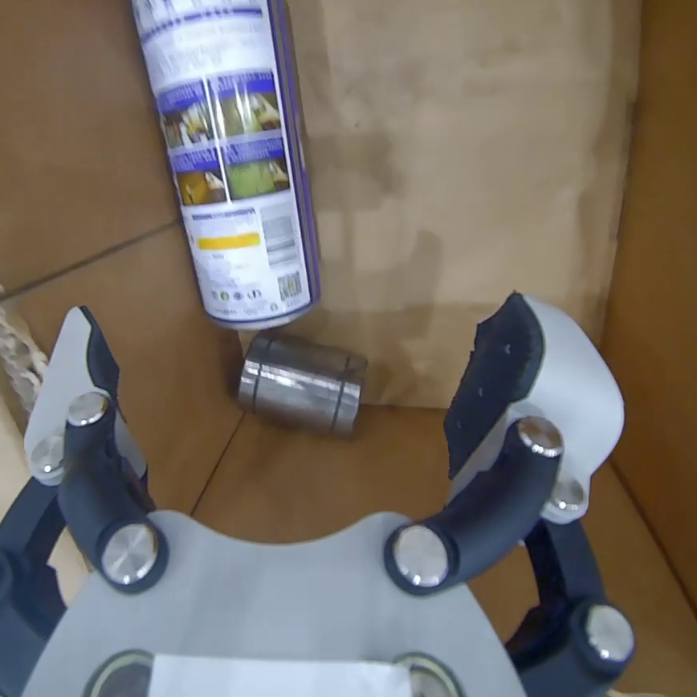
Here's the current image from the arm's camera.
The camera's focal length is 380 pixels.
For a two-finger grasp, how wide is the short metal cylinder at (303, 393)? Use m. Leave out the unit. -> 0.05
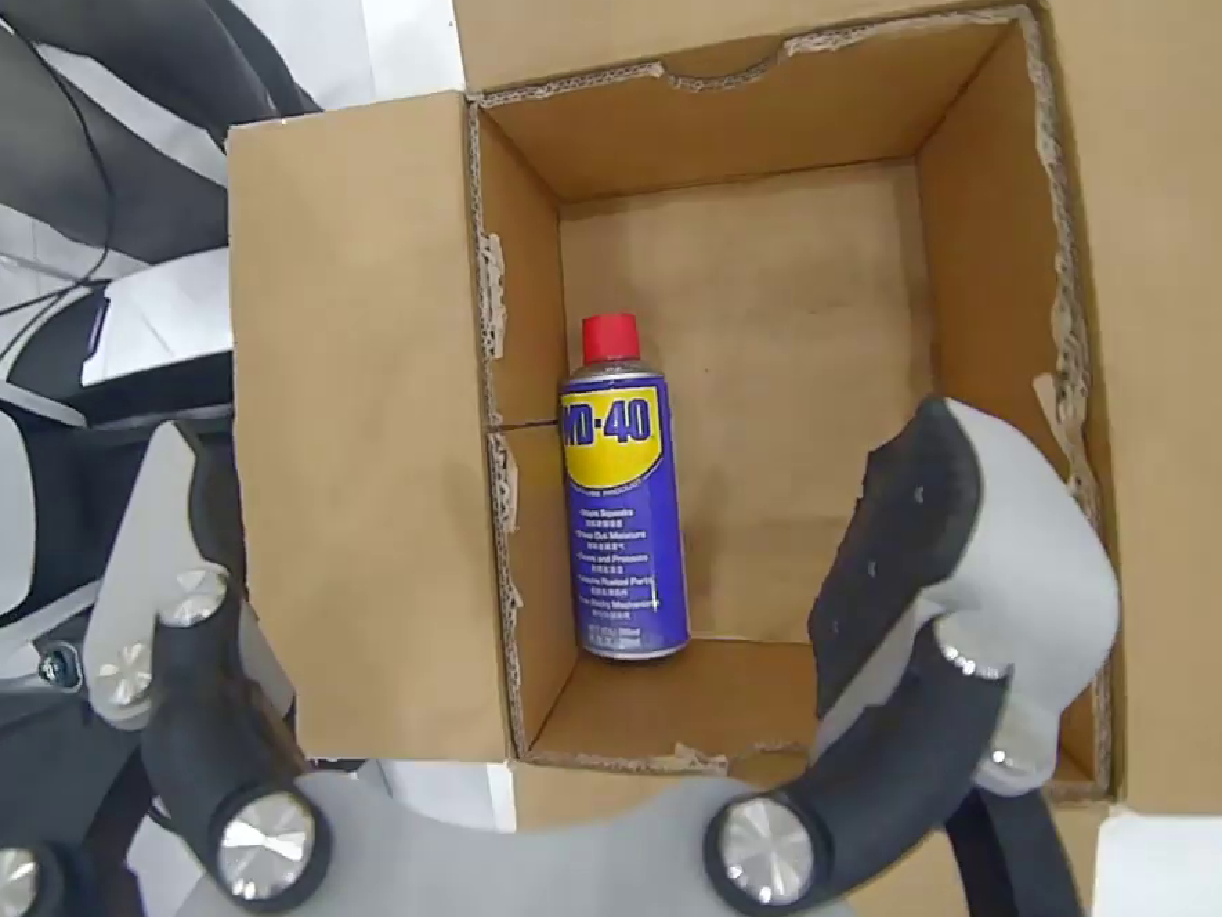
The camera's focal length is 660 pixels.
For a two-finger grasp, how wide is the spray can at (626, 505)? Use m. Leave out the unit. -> 0.06
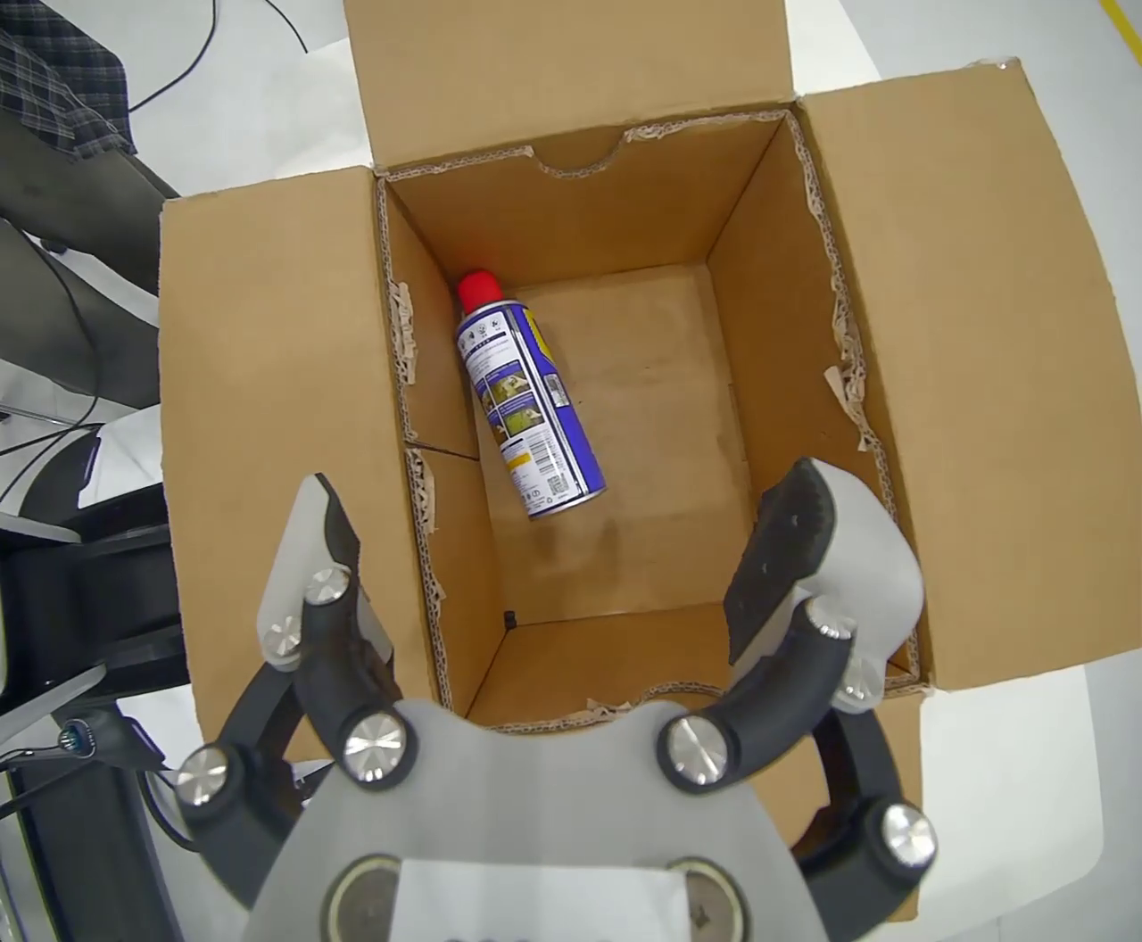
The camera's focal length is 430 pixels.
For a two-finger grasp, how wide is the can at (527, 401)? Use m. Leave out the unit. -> 0.06
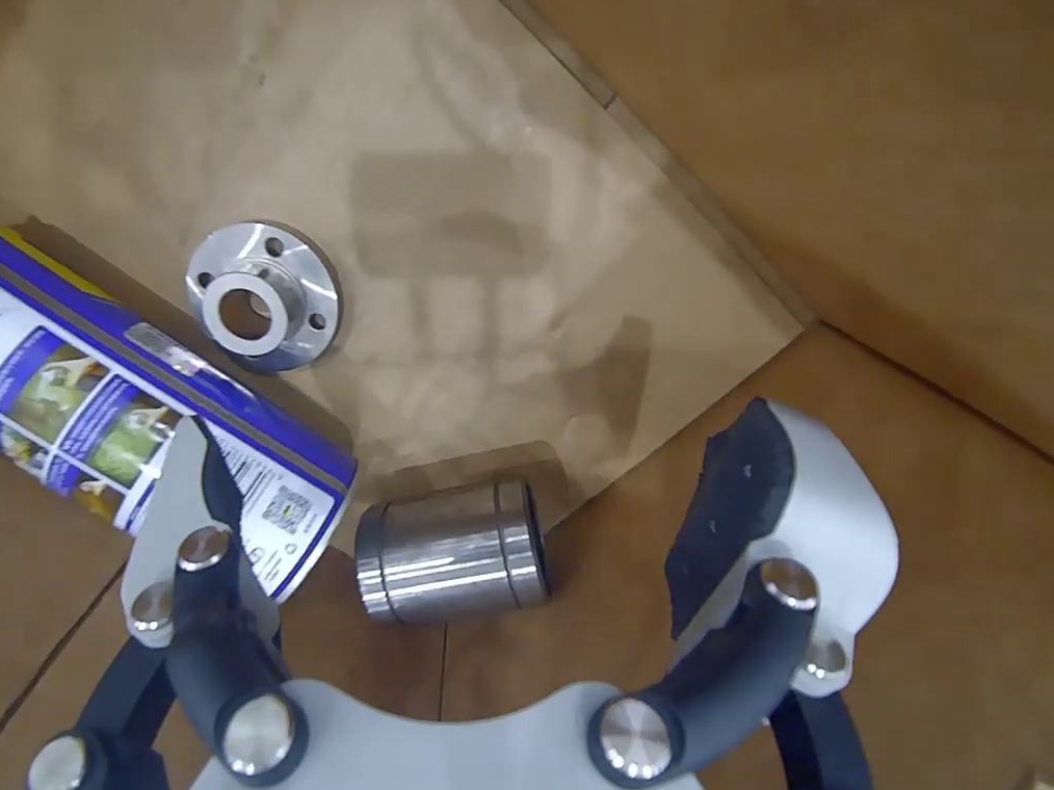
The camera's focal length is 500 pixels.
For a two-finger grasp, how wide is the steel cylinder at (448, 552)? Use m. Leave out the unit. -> 0.05
